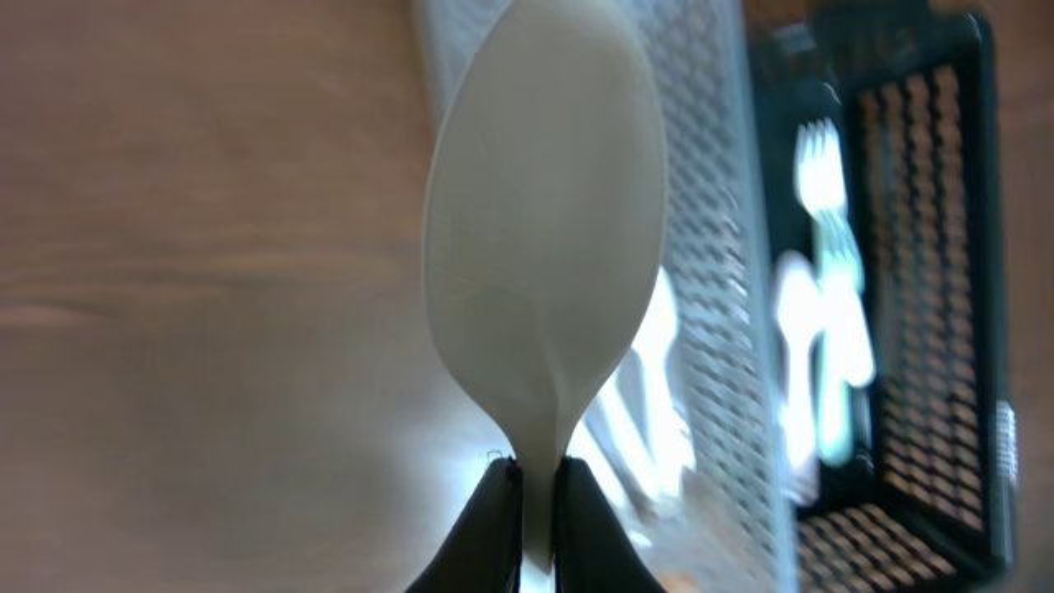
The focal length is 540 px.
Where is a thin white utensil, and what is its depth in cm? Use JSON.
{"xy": [799, 303], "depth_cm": 33.0}
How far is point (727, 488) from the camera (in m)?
0.30
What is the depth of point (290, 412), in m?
0.31
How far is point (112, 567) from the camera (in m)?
0.30
